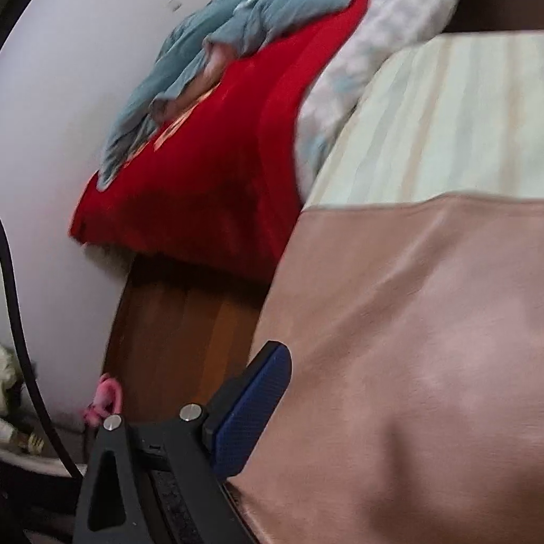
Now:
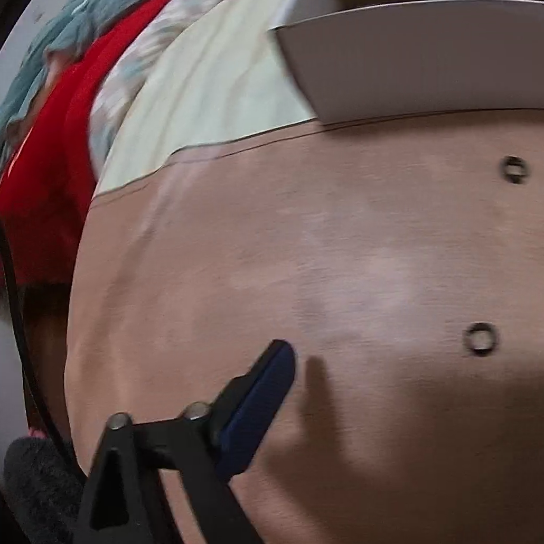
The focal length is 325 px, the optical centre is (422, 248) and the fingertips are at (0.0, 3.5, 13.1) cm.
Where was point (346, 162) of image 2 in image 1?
out of view
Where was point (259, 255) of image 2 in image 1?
out of view
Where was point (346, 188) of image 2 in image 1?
out of view
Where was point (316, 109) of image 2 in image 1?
out of view
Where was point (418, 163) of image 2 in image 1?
out of view
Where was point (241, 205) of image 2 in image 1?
[536, 264]
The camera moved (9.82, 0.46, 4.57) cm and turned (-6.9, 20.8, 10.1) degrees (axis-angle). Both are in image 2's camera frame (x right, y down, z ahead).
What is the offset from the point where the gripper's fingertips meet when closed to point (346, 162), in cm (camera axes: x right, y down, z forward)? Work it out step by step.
Match in image 1: out of view, so can't triangulate
Estimated depth ≈ 16.3 cm
Right of the camera ≈ -4.0 cm
Down from the camera ≈ -4.5 cm
Offset = (right, down, depth) - fingertips = (-4.0, -4.5, 16.3) - (0.0, 3.5, 13.1) = (-4.0, -8.0, 3.2) cm
Between the fingers? no
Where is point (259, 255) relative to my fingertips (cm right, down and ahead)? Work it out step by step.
Match in image 1: out of view, so can't triangulate
Estimated depth ≈ 14.8 cm
Right of the camera ≈ -8.2 cm
Down from the camera ≈ 0.3 cm
Offset = (right, down, depth) - fingertips = (-8.2, 0.3, 14.8) - (0.0, 3.5, 13.1) = (-8.2, -3.2, 1.7) cm
Between the fingers? no
